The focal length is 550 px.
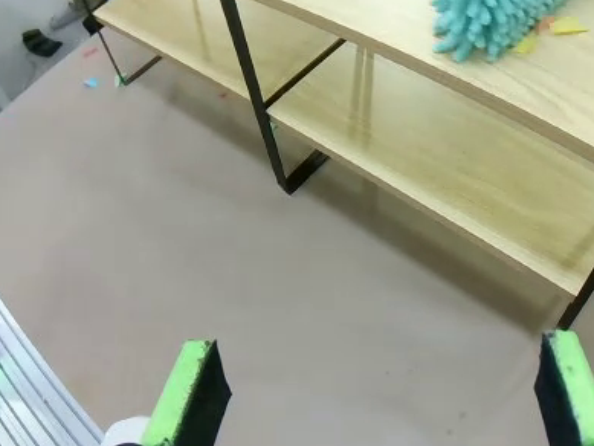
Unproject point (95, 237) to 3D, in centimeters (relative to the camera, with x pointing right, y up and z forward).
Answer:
(-29.7, -2.2, 77.6)

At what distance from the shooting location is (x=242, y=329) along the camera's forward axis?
2.181 feet

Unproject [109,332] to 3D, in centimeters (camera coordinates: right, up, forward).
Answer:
(-24.9, -14.3, 69.1)

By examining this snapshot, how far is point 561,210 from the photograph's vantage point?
497 millimetres

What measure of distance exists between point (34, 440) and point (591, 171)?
871 millimetres

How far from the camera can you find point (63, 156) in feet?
2.884

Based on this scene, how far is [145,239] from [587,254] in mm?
567

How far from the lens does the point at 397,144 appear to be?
0.576m

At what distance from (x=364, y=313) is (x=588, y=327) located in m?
0.273

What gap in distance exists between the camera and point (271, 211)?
29.48 inches

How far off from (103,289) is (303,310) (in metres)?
0.283

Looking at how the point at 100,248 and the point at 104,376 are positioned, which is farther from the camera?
the point at 100,248

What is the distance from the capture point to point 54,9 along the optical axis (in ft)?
8.932

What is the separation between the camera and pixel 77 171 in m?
0.855

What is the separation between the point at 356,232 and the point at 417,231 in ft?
0.259

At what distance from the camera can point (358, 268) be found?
682 mm

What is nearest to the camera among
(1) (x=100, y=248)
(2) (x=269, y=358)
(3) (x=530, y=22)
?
(3) (x=530, y=22)

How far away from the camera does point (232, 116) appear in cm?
86.0

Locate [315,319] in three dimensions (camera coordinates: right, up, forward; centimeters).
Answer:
(2.1, -11.6, 65.4)

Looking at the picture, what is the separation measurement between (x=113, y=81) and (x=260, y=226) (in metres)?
0.454

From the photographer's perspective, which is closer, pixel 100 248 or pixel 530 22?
pixel 530 22

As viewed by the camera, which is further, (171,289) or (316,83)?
(171,289)

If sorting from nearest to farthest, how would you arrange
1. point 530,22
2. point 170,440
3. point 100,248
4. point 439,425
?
point 170,440
point 530,22
point 439,425
point 100,248
